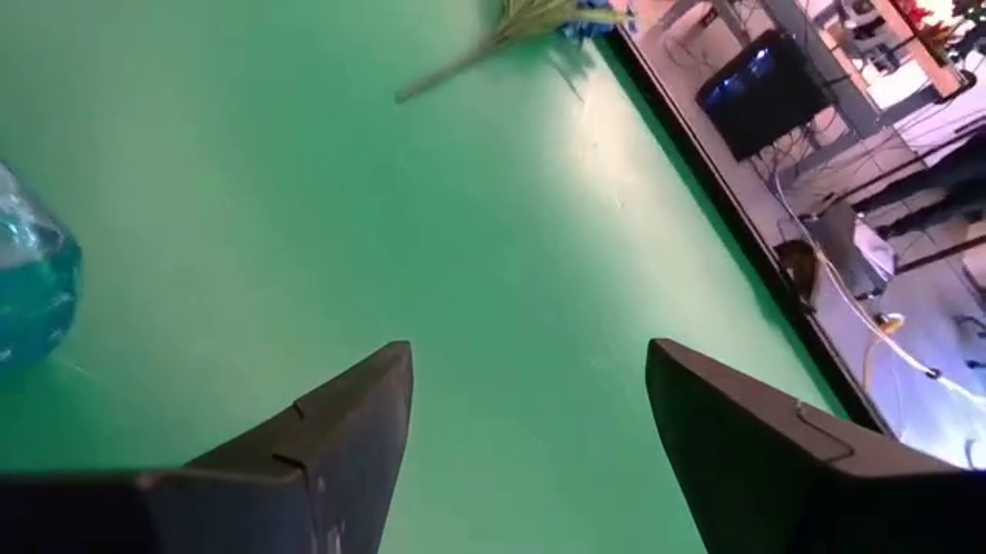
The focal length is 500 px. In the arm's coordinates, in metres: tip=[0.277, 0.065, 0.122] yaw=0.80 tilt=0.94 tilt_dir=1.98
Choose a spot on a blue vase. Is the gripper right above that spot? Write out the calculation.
Blue vase: pixel (39, 246)
Where the gripper would land: (367, 449)
Gap right in the picture ≈ -0.104 m
Gap up in the picture ≈ 0.023 m
Picture right, in the arm's axes = (cos(yaw), sin(yaw)) = (cos(0.80), sin(0.80)) = (0.697, 0.717)
Picture up, in the arm's axes = (-sin(yaw), cos(yaw)) = (-0.717, 0.697)
Move = gap right × picture right + gap up × picture up = -0.104 × (0.697, 0.717) + 0.023 × (-0.717, 0.697) = (-0.089, -0.059) m
New position = tip + move = (0.277, 0.065) + (-0.089, -0.059) = (0.188, 0.006) m
Length of the move = √((-0.089)² + (-0.059)²) = 0.107 m
Lined up (within 0.02 m)? 0.107 ≥ 0.02, so no
